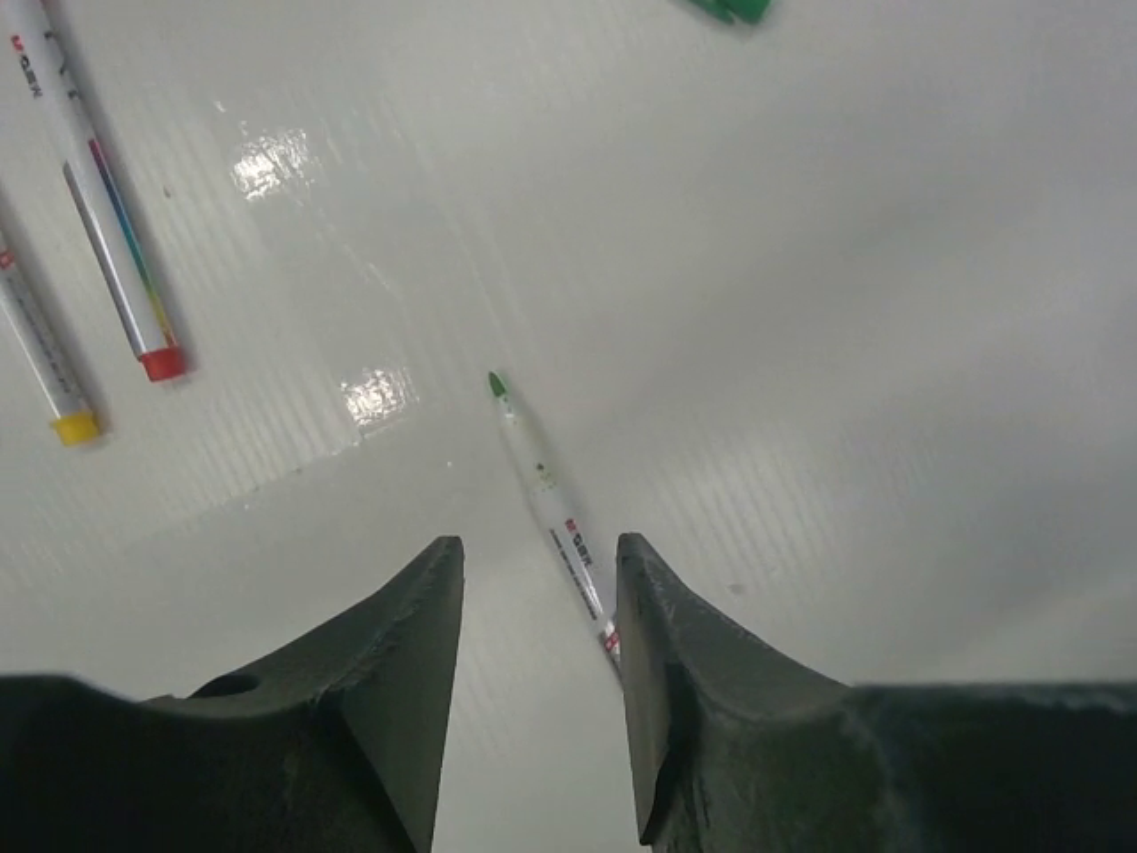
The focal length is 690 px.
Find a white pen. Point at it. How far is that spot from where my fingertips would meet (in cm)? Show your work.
Where the fingertips would meet: at (539, 549), depth ≈ 14.8 cm
White pen: at (96, 196), depth ≈ 18.4 cm
Ahead = object depth − fingertip depth = 18.4 − 14.8 = 3.6 cm
Right of the fingertips ≈ -12.2 cm
Down from the fingertips ≈ -8.9 cm
Total distance = √(ahead² + right² + down²) = √(3.6² + (-12.2)² + (-8.9)²) = 15.5 cm
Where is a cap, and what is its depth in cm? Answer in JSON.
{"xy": [164, 365], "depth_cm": 18.8}
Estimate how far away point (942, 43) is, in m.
0.190
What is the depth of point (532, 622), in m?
0.210
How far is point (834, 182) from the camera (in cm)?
19.4
